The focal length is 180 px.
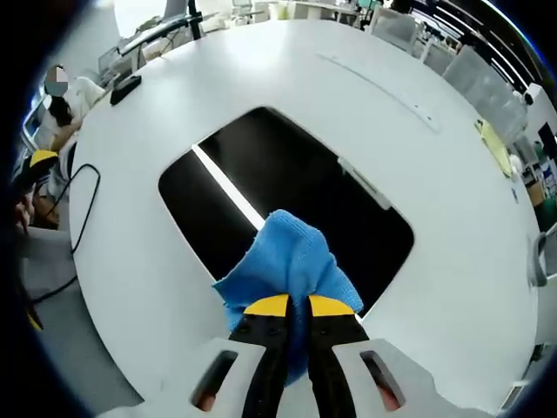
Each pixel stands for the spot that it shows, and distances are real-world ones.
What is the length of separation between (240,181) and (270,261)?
0.079m

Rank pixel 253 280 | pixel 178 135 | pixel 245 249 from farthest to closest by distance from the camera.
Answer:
pixel 178 135
pixel 245 249
pixel 253 280

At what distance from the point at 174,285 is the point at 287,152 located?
0.522 feet

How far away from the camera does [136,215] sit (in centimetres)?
14.3

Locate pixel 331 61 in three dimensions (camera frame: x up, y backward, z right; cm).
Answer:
(31.2, -27.8, 8.6)

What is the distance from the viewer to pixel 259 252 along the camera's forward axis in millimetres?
114

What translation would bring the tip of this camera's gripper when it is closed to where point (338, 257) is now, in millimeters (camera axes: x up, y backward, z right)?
(20, -10, 27)

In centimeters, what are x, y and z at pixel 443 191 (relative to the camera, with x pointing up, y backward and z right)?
(2.8, -17.9, 20.3)

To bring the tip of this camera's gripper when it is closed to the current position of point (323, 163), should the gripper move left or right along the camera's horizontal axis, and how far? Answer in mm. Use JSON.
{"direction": "right", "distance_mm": 21}

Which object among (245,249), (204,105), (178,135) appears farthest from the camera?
(204,105)

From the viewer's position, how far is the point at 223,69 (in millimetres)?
246

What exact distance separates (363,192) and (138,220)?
225 mm

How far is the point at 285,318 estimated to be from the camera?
81 mm

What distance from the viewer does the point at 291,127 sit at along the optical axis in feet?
0.601

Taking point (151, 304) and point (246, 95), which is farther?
point (246, 95)

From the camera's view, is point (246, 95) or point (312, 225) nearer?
point (312, 225)

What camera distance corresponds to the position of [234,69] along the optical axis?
244mm

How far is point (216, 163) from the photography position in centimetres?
16.2

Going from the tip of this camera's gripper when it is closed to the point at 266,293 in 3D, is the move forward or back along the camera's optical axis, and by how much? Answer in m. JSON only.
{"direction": "back", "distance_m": 0.019}

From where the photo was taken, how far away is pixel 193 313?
0.119 metres

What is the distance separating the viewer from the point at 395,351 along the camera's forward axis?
4.7 cm

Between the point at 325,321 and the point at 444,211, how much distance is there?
204 mm

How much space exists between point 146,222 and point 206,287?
0.301ft

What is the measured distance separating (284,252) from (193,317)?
0.097 m

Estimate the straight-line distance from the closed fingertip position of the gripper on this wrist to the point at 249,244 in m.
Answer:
0.053

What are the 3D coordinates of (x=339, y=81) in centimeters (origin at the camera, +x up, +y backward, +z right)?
(21.9, -24.3, 8.4)

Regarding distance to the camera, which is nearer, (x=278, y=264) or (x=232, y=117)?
(x=278, y=264)
